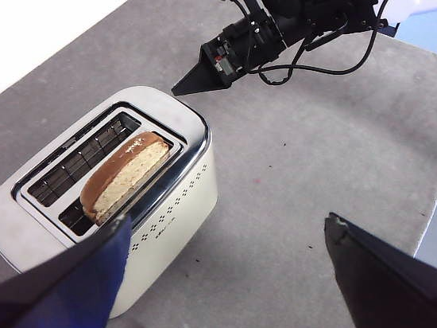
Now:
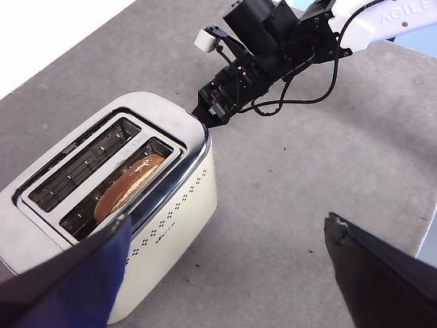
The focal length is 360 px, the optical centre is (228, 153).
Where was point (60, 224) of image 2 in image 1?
[60, 218]
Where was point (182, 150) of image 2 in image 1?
[182, 145]
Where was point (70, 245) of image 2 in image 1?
[70, 240]
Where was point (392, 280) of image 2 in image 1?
on the gripper
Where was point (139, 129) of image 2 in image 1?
[139, 124]
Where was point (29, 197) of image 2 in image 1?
[28, 191]
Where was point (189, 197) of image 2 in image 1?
[189, 192]
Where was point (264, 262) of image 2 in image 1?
[264, 257]
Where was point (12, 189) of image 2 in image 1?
[11, 183]
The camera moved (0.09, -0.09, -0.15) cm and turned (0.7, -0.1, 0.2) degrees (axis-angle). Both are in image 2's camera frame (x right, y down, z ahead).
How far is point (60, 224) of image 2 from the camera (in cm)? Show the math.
In image 1: (60, 218)
Lens distortion: small
Without the rotation = (60, 218) rotated by (-0.7, 0.1, -0.2) degrees = (61, 223)
Disparity in x = 61 − 60 = 1 px, too small to triangulate
Depth ≈ 37.3 cm
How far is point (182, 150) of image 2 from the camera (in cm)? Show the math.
In image 1: (182, 145)
Lens distortion: small
Without the rotation = (182, 145) rotated by (-0.7, 0.1, -0.2) degrees = (183, 150)
Disparity in x = 183 − 182 = 1 px, too small to triangulate
Depth ≈ 42.3 cm
